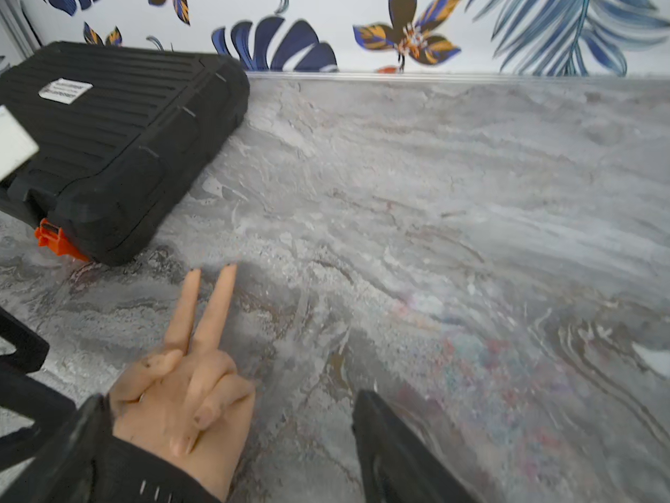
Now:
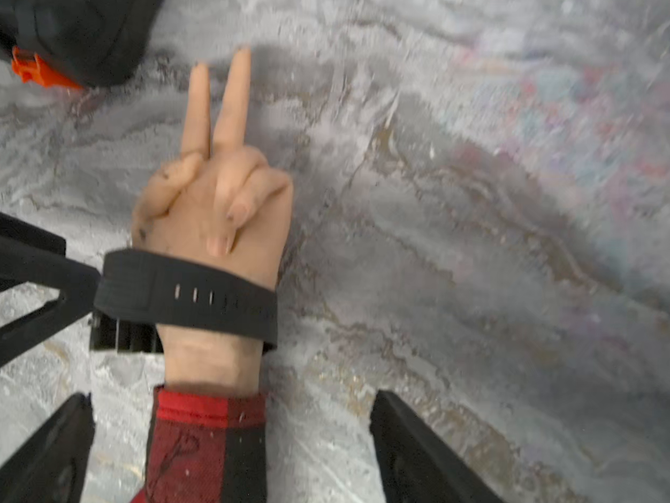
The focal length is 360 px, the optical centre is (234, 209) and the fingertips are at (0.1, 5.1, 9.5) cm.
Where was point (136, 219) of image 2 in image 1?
[109, 401]
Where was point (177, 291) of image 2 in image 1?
[142, 487]
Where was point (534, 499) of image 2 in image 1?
out of view
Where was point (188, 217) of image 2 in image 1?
[157, 409]
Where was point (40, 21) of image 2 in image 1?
[76, 210]
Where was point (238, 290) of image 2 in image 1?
[193, 497]
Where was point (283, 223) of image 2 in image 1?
[242, 432]
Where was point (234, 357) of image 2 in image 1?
out of view
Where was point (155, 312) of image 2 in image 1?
out of view
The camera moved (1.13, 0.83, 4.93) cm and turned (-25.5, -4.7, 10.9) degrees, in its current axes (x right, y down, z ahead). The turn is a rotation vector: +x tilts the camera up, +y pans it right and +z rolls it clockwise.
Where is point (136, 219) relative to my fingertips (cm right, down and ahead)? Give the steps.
Same point in image 1: (109, 401)
Lens distortion: small, but non-square pixels can throw off triangulation
Depth by eye ≈ 20.4 cm
Right of the camera = (x - centre x) * depth / focal length = (136 - 234) * 20.4 / 360 = -5.6 cm
Down from the camera = (y - centre y) * depth / focal length = (219 - 209) * 20.4 / 360 = 0.6 cm
From the fingertips = (right, down, depth) - fingertips = (-5.6, 0.6, 20.4) - (0.1, 5.1, 9.5) = (-5.7, -4.5, 10.9) cm
If I closed now, would that point be between the fingertips? no
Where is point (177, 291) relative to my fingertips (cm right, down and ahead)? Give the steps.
Same point in image 1: (142, 487)
Lens distortion: small, but non-square pixels can throw off triangulation
Depth by eye ≈ 13.7 cm
Right of the camera ≈ -2.2 cm
Down from the camera ≈ 2.9 cm
From the fingertips = (right, down, depth) - fingertips = (-2.2, 2.9, 13.7) - (0.1, 5.1, 9.5) = (-2.3, -2.2, 4.2) cm
If I closed now, would that point be between the fingertips? no
